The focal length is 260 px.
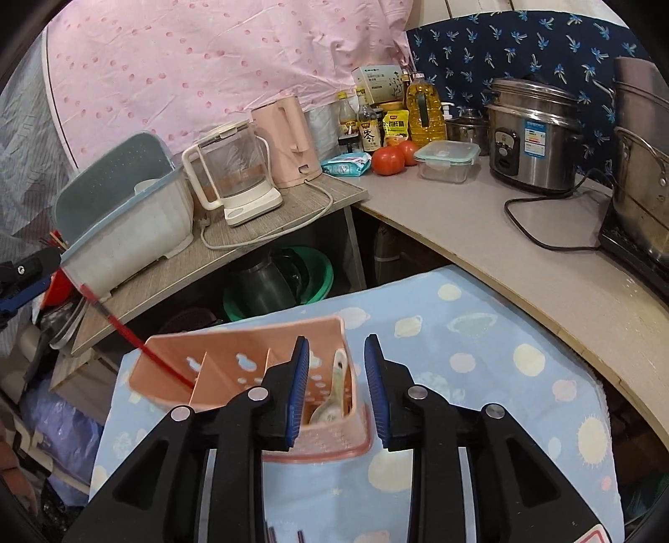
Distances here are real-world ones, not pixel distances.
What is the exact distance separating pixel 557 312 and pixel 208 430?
1.176 ft

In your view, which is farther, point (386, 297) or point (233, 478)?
point (386, 297)

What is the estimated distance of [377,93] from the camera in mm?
784

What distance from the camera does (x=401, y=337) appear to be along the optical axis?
316mm

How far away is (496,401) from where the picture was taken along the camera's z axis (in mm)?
214

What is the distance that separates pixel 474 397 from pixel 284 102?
26.05 inches

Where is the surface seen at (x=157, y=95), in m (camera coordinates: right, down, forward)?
(-0.515, -0.533, 0.462)

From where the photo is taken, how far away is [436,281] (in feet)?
1.240

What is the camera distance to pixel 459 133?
25.63 inches

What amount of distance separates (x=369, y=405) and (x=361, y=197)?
42.3 cm

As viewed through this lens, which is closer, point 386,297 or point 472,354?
point 472,354

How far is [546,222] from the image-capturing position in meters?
0.363

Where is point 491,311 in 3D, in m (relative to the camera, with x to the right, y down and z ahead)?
(0.210, 0.041, 0.307)

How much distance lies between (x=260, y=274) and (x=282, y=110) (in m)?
0.424

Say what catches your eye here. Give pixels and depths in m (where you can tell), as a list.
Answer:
- rice cooker (530, 142): 0.367 m
- box (378, 84): 0.771 m
- dark sauce bottle (367, 130): 0.755 m
- white ceramic spoon (333, 401)
- utensil holder (237, 379): 0.219 m

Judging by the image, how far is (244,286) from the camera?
2.227 ft

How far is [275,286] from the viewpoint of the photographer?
696mm

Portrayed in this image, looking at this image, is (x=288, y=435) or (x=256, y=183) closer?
(x=288, y=435)
